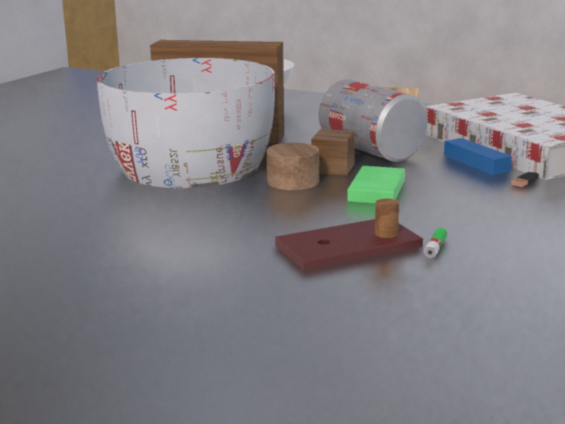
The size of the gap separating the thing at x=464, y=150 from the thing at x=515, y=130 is 10 millimeters.
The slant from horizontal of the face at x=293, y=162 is 90 deg.
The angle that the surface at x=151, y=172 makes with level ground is 70 deg.
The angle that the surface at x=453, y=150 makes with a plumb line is 0 deg.
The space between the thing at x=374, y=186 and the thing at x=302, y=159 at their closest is 39 millimeters.
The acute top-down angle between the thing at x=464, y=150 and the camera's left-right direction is 62 deg.
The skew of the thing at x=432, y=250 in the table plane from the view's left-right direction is 69 deg.
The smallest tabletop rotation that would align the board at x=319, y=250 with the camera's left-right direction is 24 deg.
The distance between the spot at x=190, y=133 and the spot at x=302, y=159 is 113 millimeters.
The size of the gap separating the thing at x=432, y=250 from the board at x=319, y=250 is 5 millimeters.
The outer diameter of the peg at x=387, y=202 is 20 millimeters.
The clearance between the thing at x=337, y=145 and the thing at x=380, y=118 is 13 millimeters.
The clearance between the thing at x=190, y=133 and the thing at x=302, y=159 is 12 millimeters.
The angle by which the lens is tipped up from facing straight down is 70 deg.
